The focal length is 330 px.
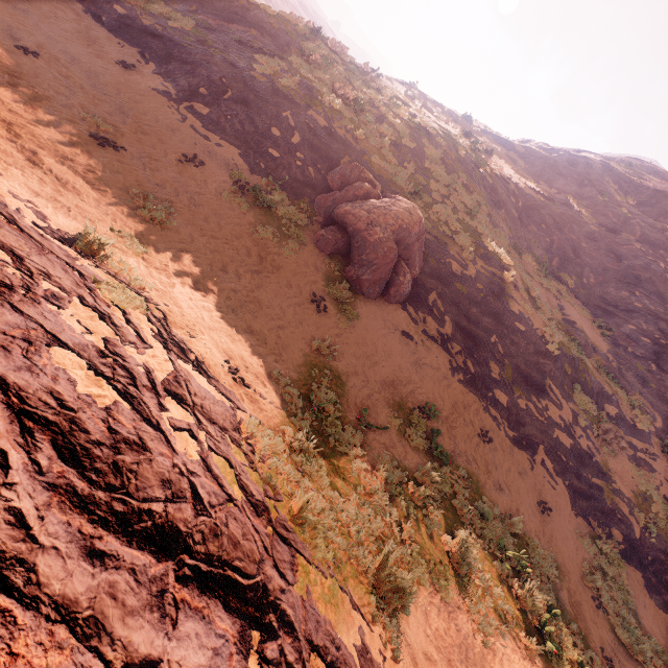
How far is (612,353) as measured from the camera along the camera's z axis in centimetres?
1798

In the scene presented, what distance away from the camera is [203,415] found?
3.83 meters

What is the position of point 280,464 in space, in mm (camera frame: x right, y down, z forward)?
(-704, 1716, 4375)

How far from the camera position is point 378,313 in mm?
11227

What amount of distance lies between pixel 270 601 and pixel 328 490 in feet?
8.02

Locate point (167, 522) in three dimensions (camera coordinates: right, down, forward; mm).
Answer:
(-1114, 1260, 2234)

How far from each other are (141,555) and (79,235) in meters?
5.31

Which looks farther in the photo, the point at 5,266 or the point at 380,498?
the point at 380,498

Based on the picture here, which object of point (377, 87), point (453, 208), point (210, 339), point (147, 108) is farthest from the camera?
point (377, 87)

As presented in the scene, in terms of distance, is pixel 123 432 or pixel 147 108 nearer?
pixel 123 432

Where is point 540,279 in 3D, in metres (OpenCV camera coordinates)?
(12.12, -3.22, 19.64)

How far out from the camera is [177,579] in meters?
1.98

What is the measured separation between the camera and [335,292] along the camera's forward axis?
10.5 m

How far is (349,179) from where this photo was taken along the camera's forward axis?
1297 cm

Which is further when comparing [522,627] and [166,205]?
[166,205]

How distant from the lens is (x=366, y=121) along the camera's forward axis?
663 inches

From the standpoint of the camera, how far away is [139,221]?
720 centimetres

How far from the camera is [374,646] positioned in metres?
3.61

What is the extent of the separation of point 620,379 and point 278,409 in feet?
63.5

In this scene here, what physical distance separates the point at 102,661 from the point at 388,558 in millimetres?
4084

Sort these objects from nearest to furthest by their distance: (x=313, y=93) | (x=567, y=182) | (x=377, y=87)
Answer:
1. (x=313, y=93)
2. (x=377, y=87)
3. (x=567, y=182)

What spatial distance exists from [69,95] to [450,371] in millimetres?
13741

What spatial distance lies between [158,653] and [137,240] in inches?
261
